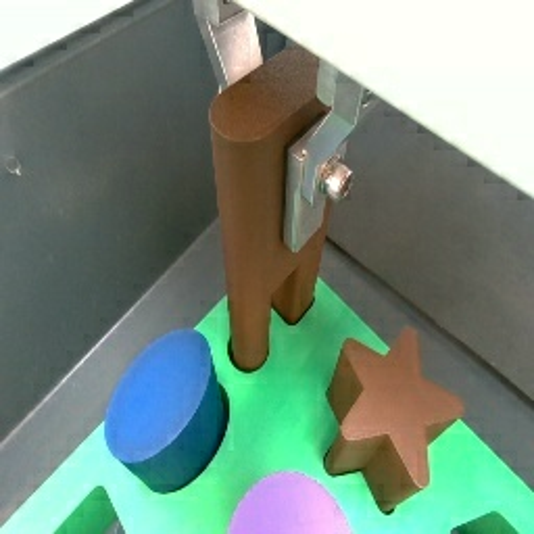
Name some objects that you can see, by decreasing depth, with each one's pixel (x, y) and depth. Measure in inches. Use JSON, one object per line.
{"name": "green shape sorter board", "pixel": [280, 416], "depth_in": 7.2}
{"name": "brown star block", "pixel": [389, 414], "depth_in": 5.3}
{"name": "blue oval block", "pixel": [165, 420], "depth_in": 5.3}
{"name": "purple round block", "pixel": [284, 501], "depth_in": 4.7}

